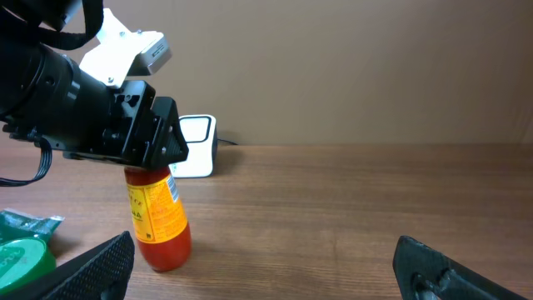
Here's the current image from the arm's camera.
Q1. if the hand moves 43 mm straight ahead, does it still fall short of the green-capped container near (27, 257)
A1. yes

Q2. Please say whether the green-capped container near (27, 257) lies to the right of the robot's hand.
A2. no

